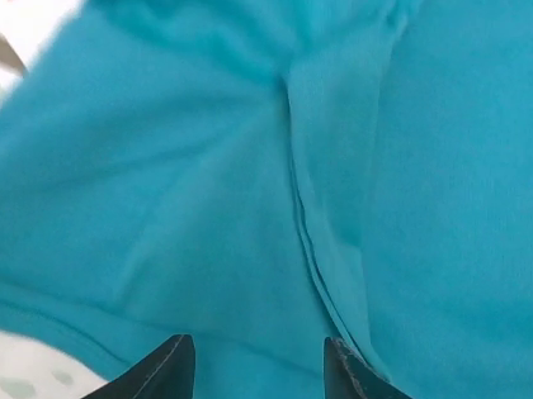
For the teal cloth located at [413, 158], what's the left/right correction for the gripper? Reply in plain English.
To be in line with the teal cloth located at [413, 158], the fingertips should slide 6.6 centimeters to the right.
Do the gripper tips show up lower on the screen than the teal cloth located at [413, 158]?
Yes.
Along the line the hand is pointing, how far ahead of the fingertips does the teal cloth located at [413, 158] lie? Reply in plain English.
Projected onto the approach axis, the distance from the fingertips to the teal cloth located at [413, 158] comes to 10.1 centimeters.
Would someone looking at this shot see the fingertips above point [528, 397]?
Yes.
